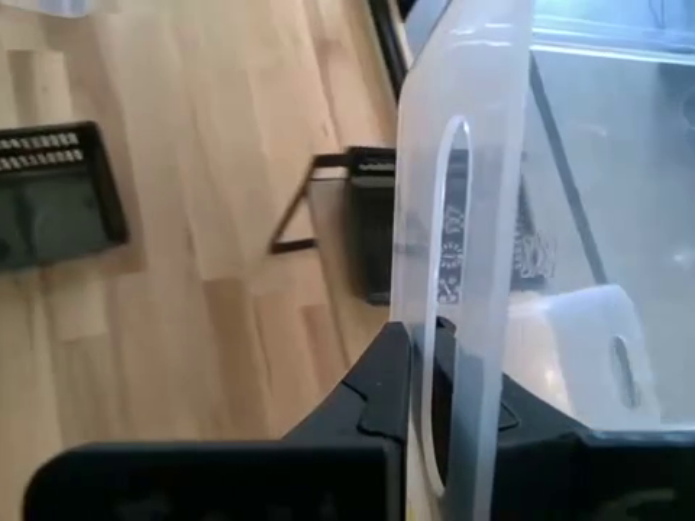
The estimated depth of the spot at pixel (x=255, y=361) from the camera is 46.9 centimetres.
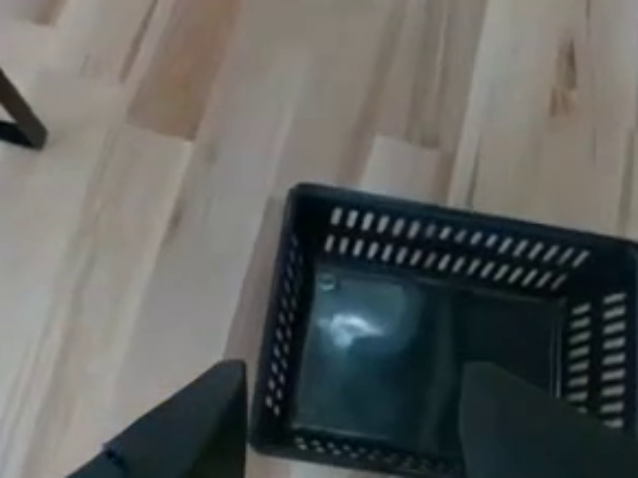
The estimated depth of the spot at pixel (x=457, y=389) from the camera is 33.1 centimetres.
